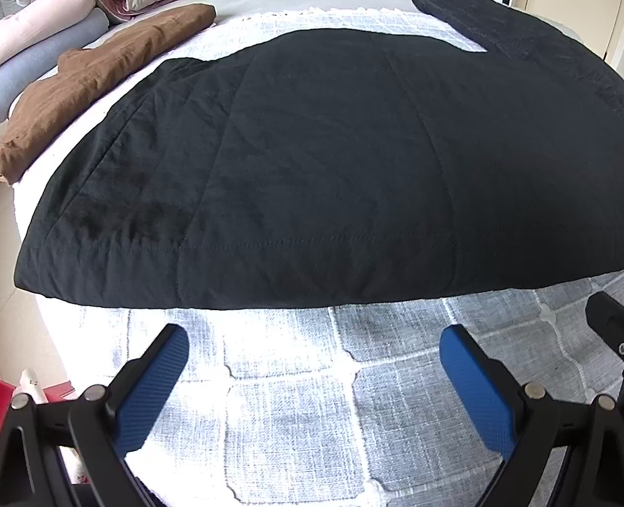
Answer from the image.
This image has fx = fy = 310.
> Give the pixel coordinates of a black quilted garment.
(350, 168)
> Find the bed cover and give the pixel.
(300, 402)
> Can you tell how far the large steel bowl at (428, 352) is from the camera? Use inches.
I can't answer that: there isn't a large steel bowl in the photo.
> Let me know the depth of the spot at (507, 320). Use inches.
Approx. 7 inches
